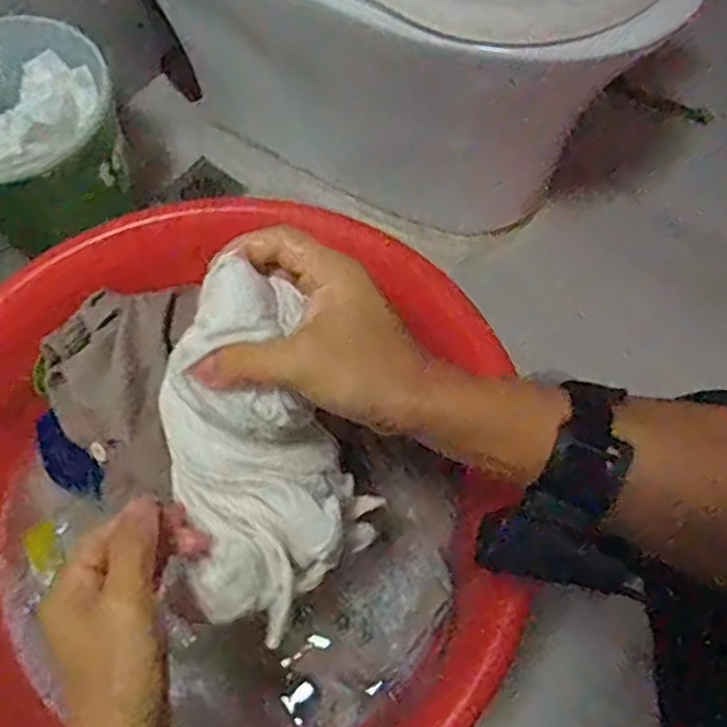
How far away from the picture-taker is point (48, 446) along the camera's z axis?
2.224 ft

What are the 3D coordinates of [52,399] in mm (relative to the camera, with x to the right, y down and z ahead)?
(-281, 32, 676)

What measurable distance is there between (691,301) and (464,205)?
344 mm

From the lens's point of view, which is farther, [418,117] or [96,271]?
[418,117]

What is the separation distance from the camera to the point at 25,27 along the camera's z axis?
0.973 m

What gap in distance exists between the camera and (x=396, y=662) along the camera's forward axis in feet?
1.963

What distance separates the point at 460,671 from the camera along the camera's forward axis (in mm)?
592

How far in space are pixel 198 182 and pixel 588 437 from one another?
3.335 feet

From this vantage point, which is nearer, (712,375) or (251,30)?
(251,30)

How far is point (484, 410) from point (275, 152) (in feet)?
2.974

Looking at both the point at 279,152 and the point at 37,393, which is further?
the point at 279,152

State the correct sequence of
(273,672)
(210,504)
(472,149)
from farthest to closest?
(472,149) > (273,672) > (210,504)

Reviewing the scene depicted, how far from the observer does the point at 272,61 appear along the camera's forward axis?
1.017 metres

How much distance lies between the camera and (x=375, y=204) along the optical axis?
1.150 meters

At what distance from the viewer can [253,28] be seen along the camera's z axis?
3.175 ft

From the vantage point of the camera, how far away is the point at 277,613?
431 mm

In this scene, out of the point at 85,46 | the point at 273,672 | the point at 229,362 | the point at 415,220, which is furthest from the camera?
the point at 415,220

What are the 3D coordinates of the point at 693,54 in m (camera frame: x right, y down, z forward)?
(0.356, -0.333, 0.806)

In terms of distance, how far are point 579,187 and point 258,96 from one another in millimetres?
482

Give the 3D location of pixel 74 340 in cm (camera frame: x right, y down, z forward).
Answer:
(-25.2, -2.0, 65.2)

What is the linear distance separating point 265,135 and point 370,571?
2.553 ft

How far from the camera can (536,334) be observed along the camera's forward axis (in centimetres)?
118.2

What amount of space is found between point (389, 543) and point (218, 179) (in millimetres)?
807
